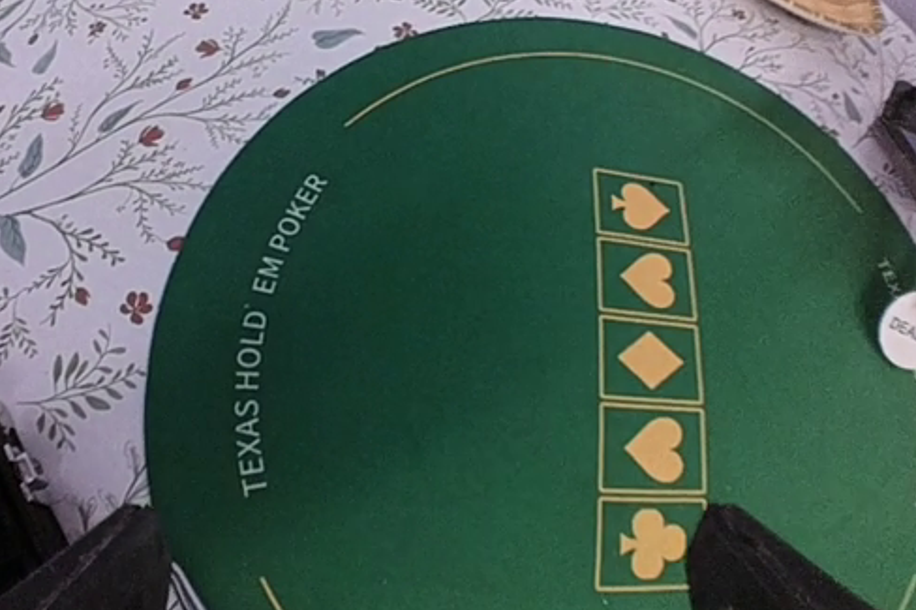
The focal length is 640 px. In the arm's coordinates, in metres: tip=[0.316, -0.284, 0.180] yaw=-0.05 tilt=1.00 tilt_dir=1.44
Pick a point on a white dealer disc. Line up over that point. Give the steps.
White dealer disc: at (915, 331)
Going straight down, the gripper lands at: (381, 565)
Offset right in the image ~ 0.311 m
Offset up in the image ~ 0.100 m
Image right, in the arm's axes = (cos(yaw), sin(yaw)) = (cos(-0.05), sin(-0.05)) = (0.999, -0.050)
Image up, in the arm's axes = (-sin(yaw), cos(yaw)) = (0.050, 0.999)
Move = offset right * image right + offset up * image up = 0.311 * (0.999, -0.050) + 0.100 * (0.050, 0.999) = (0.316, 0.084) m
New position = tip + move = (0.316, -0.284) + (0.316, 0.084) = (0.632, -0.200) m
Distance to move = sqrt(0.316**2 + 0.084**2) = 0.327 m
Lined up to begin with (within 0.02 m)? 0.327 >= 0.02, so no
